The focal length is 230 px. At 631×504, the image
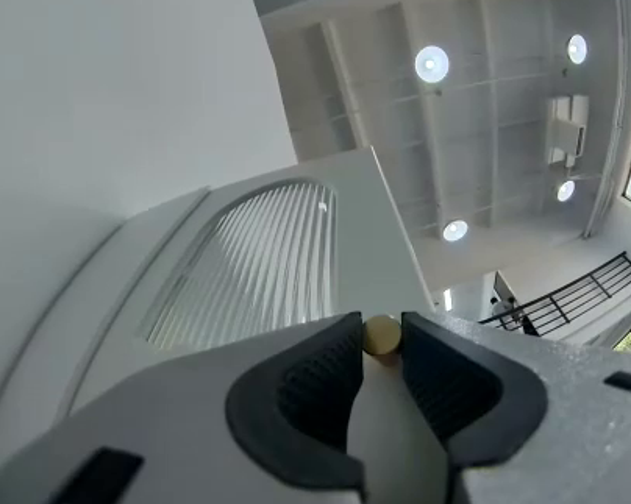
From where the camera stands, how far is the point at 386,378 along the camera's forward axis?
118mm

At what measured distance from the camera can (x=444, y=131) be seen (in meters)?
3.764

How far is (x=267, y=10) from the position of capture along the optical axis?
2114mm

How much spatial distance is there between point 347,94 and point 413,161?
1.943 m

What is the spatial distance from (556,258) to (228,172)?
6.752 m

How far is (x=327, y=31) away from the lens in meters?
2.990

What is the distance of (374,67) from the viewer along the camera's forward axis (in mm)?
3287

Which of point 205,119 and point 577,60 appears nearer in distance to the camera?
point 205,119

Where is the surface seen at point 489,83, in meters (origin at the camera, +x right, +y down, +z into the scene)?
(3.191, -3.140, 2.890)

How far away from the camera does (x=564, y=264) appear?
3.661m

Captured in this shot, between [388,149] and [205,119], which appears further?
[388,149]

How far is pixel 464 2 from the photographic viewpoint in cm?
202.1

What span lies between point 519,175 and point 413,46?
12.757 feet

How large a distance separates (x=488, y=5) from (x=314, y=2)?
10.123ft

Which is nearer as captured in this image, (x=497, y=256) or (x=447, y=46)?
(x=447, y=46)

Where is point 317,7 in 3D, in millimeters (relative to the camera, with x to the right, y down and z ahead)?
(-200, -3362, 2258)

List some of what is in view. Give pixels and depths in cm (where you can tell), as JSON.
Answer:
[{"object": "ribbed glass panel", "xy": [249, 272]}, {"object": "small brass knob", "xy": [385, 336], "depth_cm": 11.2}]

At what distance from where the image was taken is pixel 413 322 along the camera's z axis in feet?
0.320
